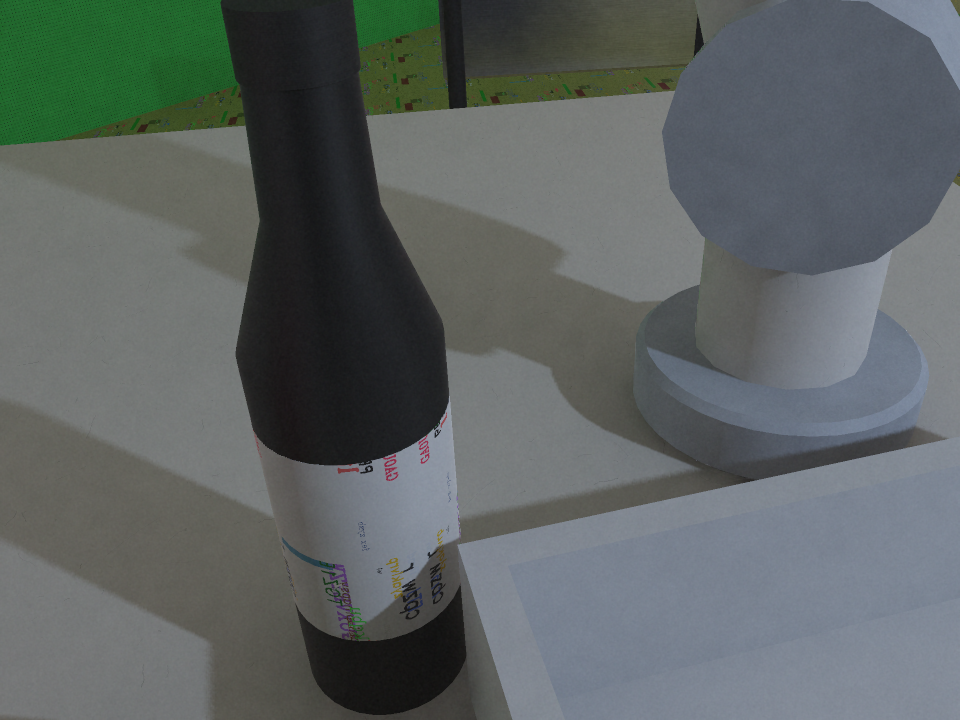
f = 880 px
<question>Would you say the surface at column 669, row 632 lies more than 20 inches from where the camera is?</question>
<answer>no</answer>
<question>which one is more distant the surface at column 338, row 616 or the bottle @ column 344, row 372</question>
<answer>the surface at column 338, row 616</answer>
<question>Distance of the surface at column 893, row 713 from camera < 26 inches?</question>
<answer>yes</answer>
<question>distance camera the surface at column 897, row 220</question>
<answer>12.5 inches</answer>
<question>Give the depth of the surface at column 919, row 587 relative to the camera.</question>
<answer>12.7 inches</answer>
